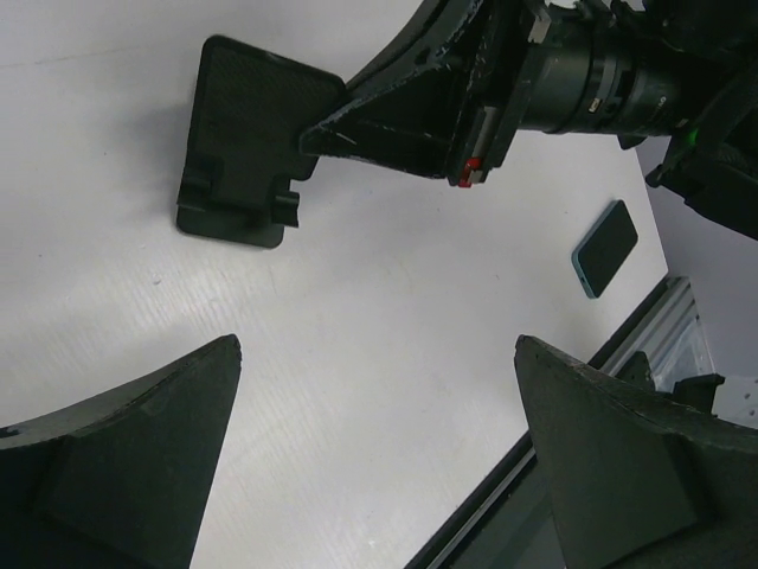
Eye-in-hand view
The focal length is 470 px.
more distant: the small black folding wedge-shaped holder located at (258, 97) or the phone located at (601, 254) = phone
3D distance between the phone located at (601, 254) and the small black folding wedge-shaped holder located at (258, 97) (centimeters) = 50.3
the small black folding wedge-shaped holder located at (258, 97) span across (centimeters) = 6.9
